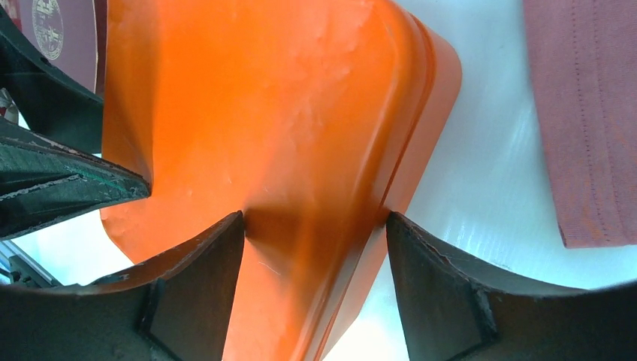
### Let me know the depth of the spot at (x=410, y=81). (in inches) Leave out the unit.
4.2

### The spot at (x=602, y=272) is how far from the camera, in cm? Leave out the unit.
13.5

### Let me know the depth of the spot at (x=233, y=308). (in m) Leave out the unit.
0.165

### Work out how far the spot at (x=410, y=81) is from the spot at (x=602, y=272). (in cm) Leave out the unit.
11.7

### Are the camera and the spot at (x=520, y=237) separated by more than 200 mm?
no

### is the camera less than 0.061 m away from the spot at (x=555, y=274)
no

